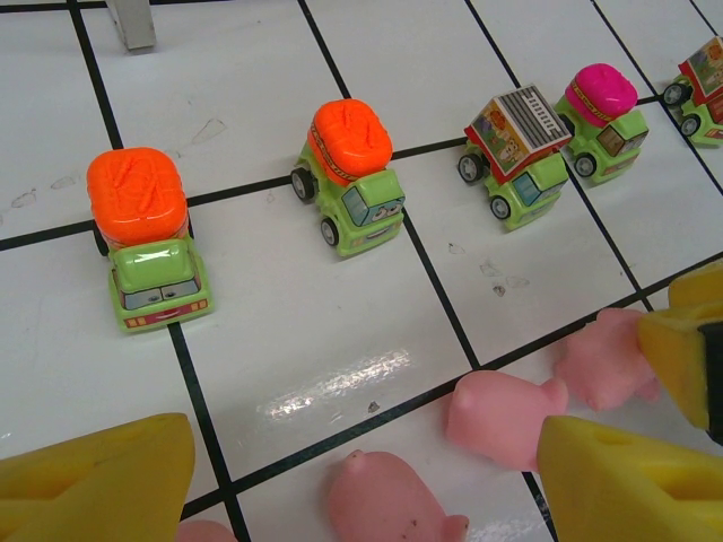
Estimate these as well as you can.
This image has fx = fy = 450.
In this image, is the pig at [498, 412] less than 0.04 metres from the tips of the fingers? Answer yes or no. No.
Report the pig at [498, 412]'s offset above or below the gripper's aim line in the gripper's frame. It's 0.033 metres down in the gripper's frame.
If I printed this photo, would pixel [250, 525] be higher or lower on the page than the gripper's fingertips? Pixel [250, 525] is lower in the photo.
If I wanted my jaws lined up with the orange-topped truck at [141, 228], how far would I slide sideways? Should be 0.063 metres to the left.
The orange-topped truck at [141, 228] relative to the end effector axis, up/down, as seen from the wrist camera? Go 0.028 metres up.
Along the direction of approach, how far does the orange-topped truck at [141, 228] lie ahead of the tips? About 0.049 metres along the axis.
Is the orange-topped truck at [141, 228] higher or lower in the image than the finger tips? The orange-topped truck at [141, 228] is higher in the image.
